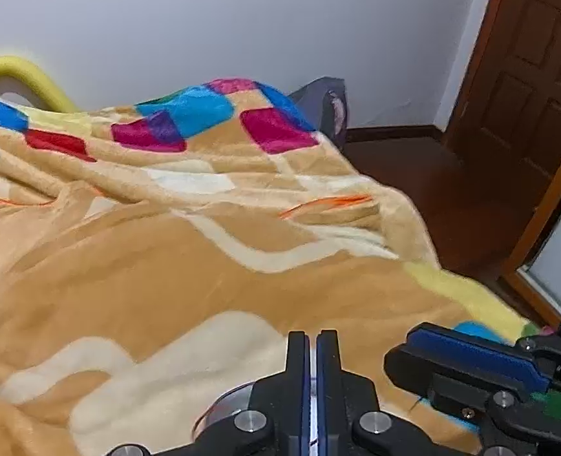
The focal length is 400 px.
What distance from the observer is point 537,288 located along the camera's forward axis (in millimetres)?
1074

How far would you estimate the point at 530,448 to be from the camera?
81 millimetres

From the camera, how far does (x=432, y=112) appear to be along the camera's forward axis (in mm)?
2018

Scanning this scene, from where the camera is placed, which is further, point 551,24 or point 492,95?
point 492,95

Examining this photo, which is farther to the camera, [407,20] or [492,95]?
[492,95]

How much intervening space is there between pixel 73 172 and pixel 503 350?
482 mm

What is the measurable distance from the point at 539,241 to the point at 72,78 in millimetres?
1563

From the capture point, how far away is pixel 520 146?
5.319ft

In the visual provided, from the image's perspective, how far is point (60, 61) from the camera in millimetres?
1038

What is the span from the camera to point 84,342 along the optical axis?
0.229m

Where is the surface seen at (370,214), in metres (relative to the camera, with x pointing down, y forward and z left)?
(-0.018, 0.492, -0.113)

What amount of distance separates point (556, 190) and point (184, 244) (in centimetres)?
108.6

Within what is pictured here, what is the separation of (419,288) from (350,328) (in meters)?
0.085

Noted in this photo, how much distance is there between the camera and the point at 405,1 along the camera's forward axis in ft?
4.826

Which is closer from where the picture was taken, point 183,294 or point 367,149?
point 183,294

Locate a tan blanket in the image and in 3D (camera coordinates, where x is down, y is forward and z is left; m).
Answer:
[69,279], at (0.035, 0.251, 0.149)

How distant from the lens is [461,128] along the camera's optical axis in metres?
1.921

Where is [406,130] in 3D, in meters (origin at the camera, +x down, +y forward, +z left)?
(-0.526, 2.009, -0.667)
